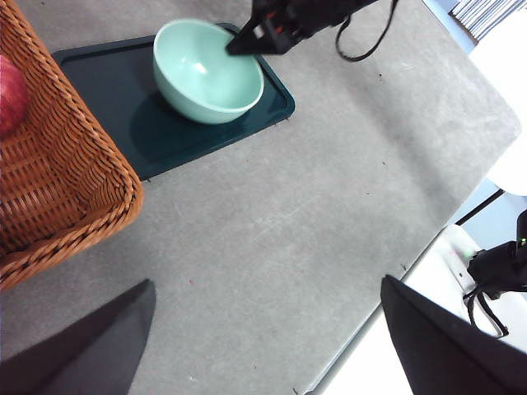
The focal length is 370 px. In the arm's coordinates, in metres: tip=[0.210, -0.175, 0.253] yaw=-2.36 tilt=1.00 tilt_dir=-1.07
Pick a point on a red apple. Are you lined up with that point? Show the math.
Red apple: at (13, 90)
Spot straight below the gripper: (158, 382)
Error right in the image ≈ -0.151 m
Error up in the image ≈ 0.181 m
Image right, in the arm's axes = (cos(yaw), sin(yaw)) = (cos(-2.36), sin(-2.36)) = (-0.710, -0.704)
Image up, in the arm's axes = (-sin(yaw), cos(yaw)) = (0.704, -0.710)
Move = error right × image right + error up × image up = -0.151 × (-0.710, -0.704) + 0.181 × (0.704, -0.710) = (0.235, -0.022) m
New position = tip + move = (0.210, -0.175) + (0.235, -0.022) = (0.445, -0.197) m
Distance to move = √(0.235² + (-0.022)²) = 0.236 m
Lined up (within 0.02 m)? 0.236 ≥ 0.02, so no
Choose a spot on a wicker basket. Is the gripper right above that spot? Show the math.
Wicker basket: at (70, 189)
Spot straight below the gripper: (158, 382)
Error right in the image ≈ -0.104 m
Error up in the image ≈ 0.145 m
Image right, in the arm's axes = (cos(yaw), sin(yaw)) = (cos(-2.36), sin(-2.36)) = (-0.710, -0.704)
Image up, in the arm's axes = (-sin(yaw), cos(yaw)) = (0.704, -0.710)
Move = error right × image right + error up × image up = -0.104 × (-0.710, -0.704) + 0.145 × (0.704, -0.710) = (0.176, -0.030) m
New position = tip + move = (0.210, -0.175) + (0.176, -0.030) = (0.386, -0.205) m
Distance to move = √(0.176² + (-0.030)²) = 0.179 m
Lined up (within 0.02 m)? 0.179 ≥ 0.02, so no
